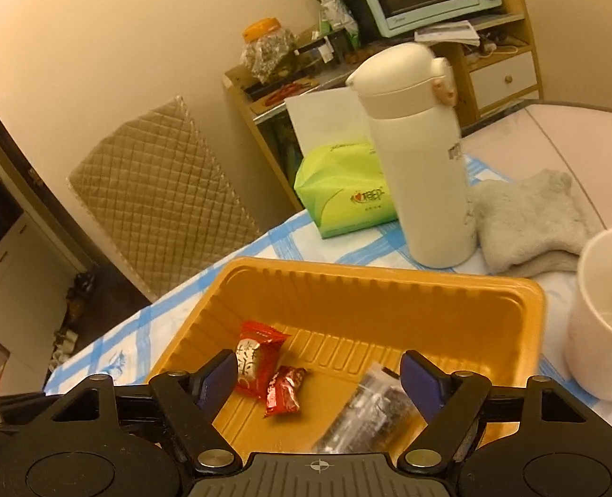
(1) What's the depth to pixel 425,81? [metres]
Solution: 0.199 metres
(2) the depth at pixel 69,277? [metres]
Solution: 2.557 metres
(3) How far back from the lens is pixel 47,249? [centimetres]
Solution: 239.9 centimetres
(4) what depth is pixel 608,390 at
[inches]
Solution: 5.6 inches
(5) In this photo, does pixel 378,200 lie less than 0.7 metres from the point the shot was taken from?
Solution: Yep
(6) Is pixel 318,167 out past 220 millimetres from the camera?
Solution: Yep
